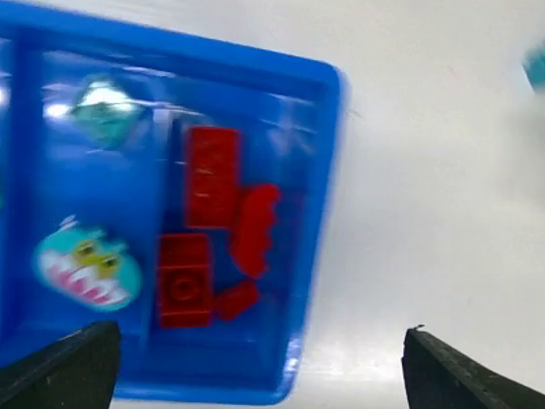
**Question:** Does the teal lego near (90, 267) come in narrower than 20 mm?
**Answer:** No.

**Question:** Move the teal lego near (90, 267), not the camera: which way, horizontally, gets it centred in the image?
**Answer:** right

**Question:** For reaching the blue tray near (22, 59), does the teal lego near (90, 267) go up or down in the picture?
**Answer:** up

